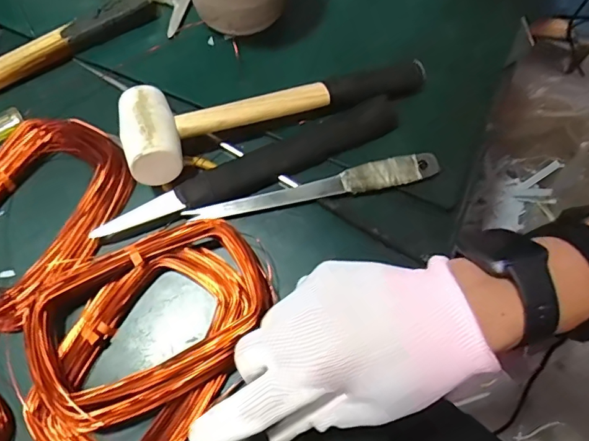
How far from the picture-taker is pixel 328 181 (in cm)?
40.0

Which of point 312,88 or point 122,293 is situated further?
point 312,88

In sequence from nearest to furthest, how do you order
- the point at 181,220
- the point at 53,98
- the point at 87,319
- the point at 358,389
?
the point at 358,389 → the point at 87,319 → the point at 181,220 → the point at 53,98

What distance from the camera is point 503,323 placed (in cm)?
24.6

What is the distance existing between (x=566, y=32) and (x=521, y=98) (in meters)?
0.17

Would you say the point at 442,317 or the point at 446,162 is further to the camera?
the point at 446,162

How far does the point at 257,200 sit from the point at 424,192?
0.14 meters

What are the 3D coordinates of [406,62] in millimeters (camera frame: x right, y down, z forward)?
(97, -138, 429)

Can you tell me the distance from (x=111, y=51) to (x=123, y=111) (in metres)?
0.10

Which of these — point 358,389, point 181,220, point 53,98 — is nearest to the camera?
point 358,389

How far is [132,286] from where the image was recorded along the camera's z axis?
0.36 metres

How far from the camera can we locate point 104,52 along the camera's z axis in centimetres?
44.6

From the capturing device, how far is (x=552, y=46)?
3.234 ft

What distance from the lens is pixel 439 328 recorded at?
238mm

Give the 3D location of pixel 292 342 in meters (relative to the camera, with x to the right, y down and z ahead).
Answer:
(-0.001, 0.063, 0.249)

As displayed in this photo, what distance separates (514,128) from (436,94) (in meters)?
0.56

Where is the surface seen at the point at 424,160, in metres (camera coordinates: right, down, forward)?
(0.108, -0.050, 0.407)

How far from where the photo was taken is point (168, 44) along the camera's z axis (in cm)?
45.5

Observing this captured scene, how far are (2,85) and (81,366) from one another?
271 mm

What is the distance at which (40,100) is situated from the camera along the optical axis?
0.43 metres

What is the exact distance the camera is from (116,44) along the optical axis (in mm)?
451

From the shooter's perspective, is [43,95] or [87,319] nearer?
[87,319]

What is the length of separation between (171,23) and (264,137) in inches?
6.00
